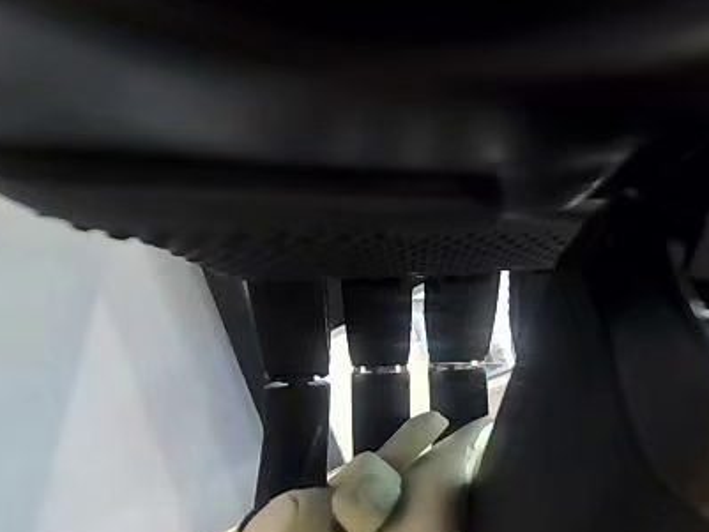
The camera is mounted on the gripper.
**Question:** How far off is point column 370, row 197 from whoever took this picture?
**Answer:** approx. 65 millimetres

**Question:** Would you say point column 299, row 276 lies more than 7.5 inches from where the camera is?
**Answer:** no

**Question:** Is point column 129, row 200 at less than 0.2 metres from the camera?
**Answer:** yes

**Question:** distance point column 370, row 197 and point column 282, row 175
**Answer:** approx. 10 millimetres

